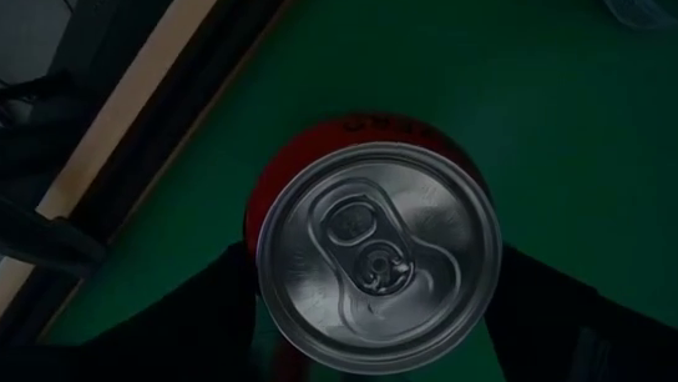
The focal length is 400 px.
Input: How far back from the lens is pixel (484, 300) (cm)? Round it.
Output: 9 cm.
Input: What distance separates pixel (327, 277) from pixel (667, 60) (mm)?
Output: 211 mm.
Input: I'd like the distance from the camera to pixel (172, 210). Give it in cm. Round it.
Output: 22 cm.
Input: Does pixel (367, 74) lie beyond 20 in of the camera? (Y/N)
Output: N.
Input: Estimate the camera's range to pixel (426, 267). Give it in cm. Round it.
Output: 9 cm.
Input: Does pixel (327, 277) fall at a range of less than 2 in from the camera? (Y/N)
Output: N.
